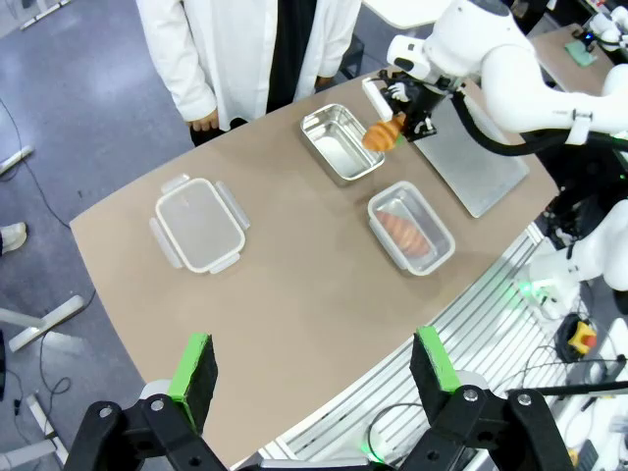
d(the bread @ (x=384, y=132), the container @ (x=342, y=144)) ... 18.5 centimeters
camera range to the bread ... 64.3 centimeters
the bread width estimate ... 5.7 centimeters
the container camera depth ... 81.5 centimeters
